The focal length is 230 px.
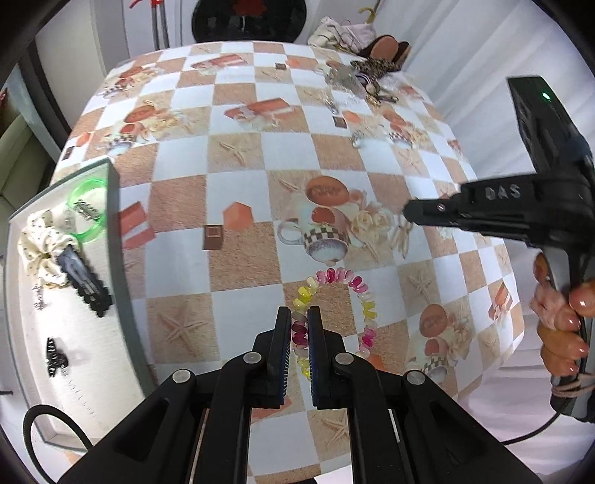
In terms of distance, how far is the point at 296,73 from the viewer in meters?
0.32

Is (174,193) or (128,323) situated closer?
(128,323)

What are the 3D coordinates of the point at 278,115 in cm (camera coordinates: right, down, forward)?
(-3.0, -19.4, 27.7)

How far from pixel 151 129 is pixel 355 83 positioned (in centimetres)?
34.3

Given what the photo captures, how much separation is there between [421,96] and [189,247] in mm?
615

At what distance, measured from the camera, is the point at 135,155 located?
21.2 centimetres

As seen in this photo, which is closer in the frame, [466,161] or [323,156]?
[323,156]

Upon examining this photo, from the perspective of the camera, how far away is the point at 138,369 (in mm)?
136

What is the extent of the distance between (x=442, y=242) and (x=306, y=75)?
36.7 centimetres

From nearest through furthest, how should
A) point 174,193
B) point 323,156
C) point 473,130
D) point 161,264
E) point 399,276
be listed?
point 161,264 → point 174,193 → point 399,276 → point 323,156 → point 473,130

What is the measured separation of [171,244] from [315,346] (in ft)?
0.58

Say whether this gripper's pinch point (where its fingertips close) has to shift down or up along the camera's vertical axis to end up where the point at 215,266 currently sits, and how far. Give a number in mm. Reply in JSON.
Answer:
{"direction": "up", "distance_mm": 24}

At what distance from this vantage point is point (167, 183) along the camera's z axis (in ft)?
0.70

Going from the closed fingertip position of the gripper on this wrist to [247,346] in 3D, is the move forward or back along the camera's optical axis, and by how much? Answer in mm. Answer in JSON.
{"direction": "forward", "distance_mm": 58}

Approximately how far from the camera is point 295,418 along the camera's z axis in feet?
0.58

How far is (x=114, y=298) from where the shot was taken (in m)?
0.14

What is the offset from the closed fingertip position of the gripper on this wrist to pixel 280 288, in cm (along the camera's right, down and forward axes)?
(-1.8, -0.3, 8.1)

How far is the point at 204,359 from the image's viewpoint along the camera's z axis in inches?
6.92

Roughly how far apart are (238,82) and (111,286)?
0.34m

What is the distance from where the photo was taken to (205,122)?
0.25 metres

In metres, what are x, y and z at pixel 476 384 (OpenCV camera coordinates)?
(0.261, 0.192, 0.223)

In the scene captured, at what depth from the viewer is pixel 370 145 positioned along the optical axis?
0.30m

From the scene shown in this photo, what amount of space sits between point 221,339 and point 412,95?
0.62 m

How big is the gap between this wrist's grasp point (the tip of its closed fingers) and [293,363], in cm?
9.0

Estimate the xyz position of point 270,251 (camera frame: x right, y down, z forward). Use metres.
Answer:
(-0.029, -0.003, 0.219)

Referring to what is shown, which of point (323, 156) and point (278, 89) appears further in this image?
point (278, 89)

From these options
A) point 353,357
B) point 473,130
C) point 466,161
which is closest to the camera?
point 353,357
